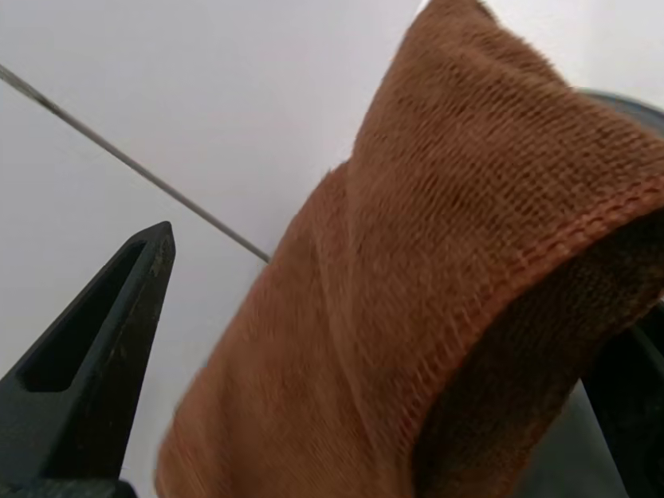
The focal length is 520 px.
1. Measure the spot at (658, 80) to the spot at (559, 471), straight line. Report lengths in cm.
15.5 cm
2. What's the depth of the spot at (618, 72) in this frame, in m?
0.223 m
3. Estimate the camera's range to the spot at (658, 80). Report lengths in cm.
20.7 cm
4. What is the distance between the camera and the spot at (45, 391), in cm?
7.1 cm
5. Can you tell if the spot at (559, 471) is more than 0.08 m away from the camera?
Yes
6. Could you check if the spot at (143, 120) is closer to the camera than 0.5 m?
Yes
